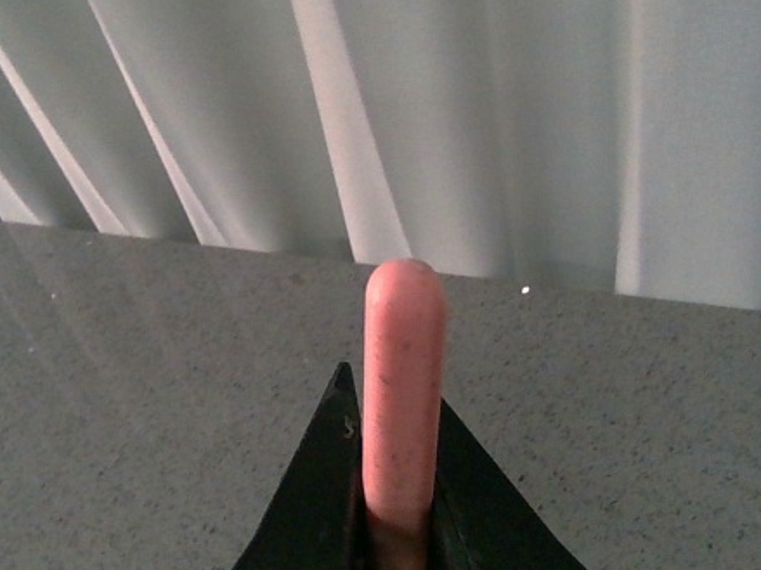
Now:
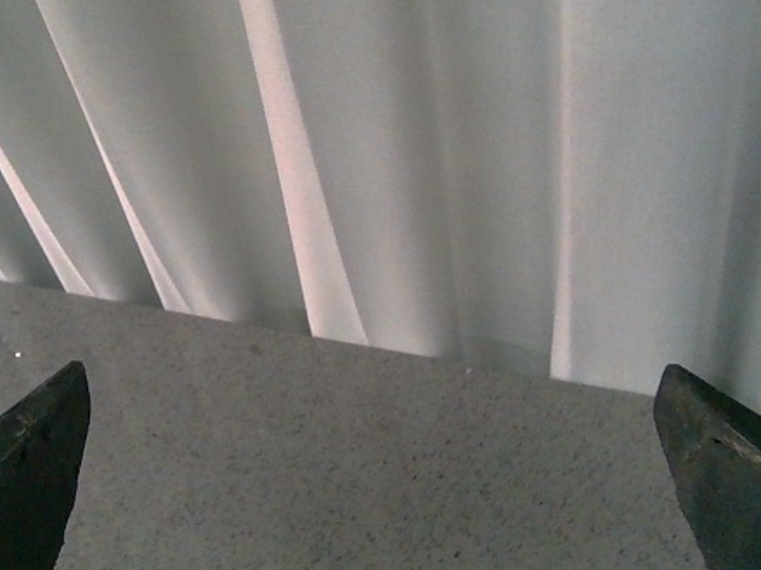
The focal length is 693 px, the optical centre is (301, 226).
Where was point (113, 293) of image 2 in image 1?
[147, 231]
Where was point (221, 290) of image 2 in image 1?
[258, 221]
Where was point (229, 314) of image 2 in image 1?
[267, 245]
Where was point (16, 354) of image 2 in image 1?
[52, 295]
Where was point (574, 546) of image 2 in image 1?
[652, 466]
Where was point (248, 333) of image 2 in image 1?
[288, 263]
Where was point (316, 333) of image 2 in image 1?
[359, 259]
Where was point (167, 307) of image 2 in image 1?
[203, 242]
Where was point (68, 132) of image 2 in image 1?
[90, 59]
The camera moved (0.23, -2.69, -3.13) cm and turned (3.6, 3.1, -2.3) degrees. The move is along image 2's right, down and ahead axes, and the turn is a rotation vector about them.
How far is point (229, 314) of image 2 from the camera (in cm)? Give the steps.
In image 1: (267, 245)
Lens distortion: small
With the camera's turn undone = (267, 245) rotated by (-3.6, -3.1, 2.3) degrees = (227, 287)
Parallax in y = 287 - 314 = -27 px
Pixels from centre = 287 - 226 = 61 px
Depth = (focal length · move down - pixels from centre · move ahead) / parallax = (693 · (-2.69) - 61 · (-3.13)) / (-27) = (-1864.17 - (-190.93)) / (-27) = -1673.24 / (-27) = 62.0 cm
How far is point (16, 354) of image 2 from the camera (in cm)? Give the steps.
In image 1: (52, 295)
Lens distortion: small
With the camera's turn undone = (52, 295) rotated by (-3.6, -3.1, 2.3) degrees = (3, 330)
Parallax in y = 330 - 354 = -24 px
Pixels from centre = 330 - 226 = 104 px
Depth = (focal length · move down - pixels from centre · move ahead) / parallax = (693 · (-2.69) - 104 · (-3.13)) / (-24) = (-1864.17 - (-325.52)) / (-24) = -1538.65 / (-24) = 64.1 cm
